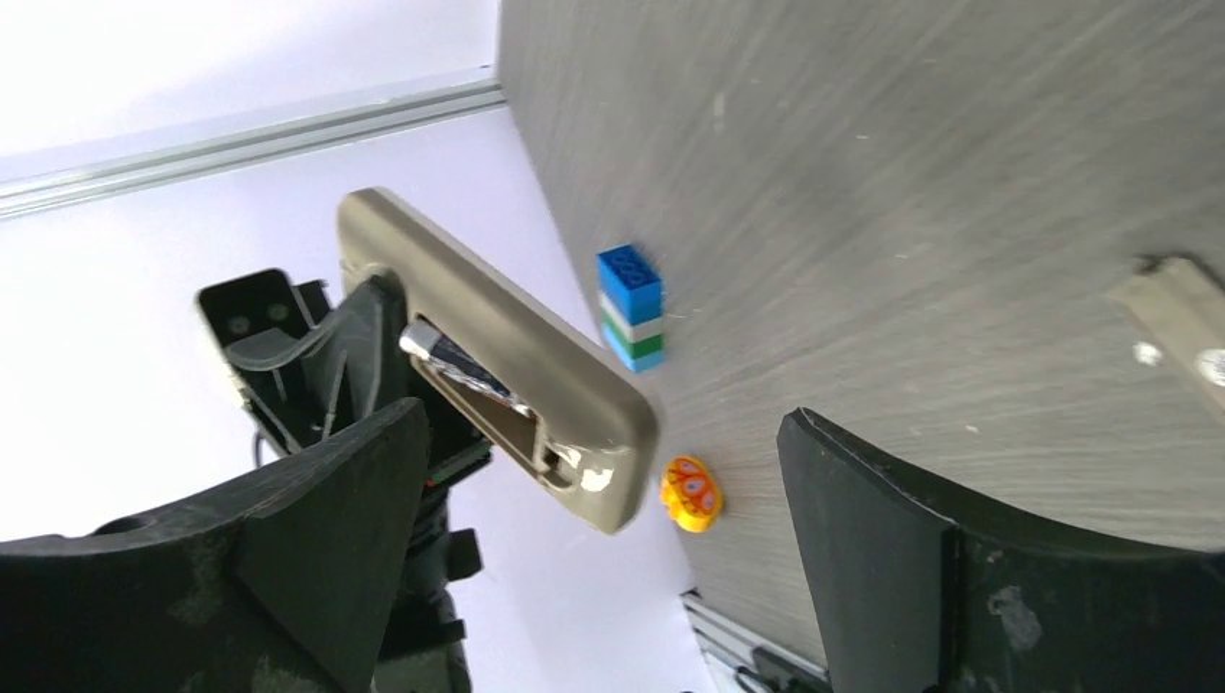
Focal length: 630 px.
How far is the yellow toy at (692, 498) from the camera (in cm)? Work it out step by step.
Physical size ≈ 6.5 cm
Edges: (668, 465), (711, 525)
Size in pixels = √((711 - 668)² + (525 - 465)²) = 74 px
Distance from the camera = focal length × physical size / size in pixels = 630 × 6.5 / 74 = 55.3 cm
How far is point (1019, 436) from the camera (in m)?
0.240
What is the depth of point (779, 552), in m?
0.485
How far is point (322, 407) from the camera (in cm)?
23.8
